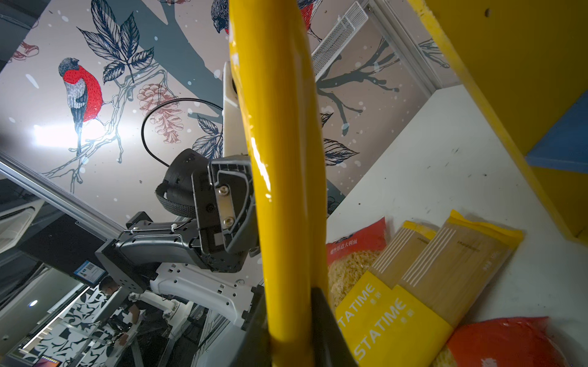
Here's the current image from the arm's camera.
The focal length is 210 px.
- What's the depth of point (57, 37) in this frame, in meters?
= 0.542
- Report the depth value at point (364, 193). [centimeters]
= 62.8
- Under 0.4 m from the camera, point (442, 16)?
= Yes
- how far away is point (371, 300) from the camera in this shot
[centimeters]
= 33.9
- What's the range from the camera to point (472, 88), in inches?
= 7.2
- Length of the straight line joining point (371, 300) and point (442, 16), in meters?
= 0.353
